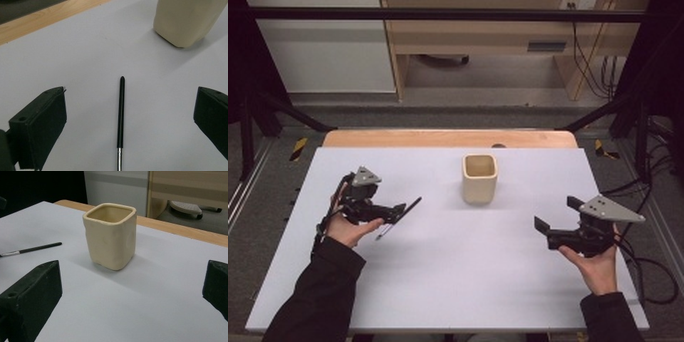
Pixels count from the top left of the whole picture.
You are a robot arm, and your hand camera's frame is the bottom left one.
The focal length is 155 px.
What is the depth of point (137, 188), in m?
1.461
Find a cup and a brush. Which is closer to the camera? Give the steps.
Cup: at (112, 234), depth ≈ 25.2 cm
Brush: at (29, 249), depth ≈ 37.9 cm
Compare the depths: 25.2 < 37.9
Answer: cup
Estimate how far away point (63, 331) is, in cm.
22.3
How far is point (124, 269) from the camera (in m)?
0.316
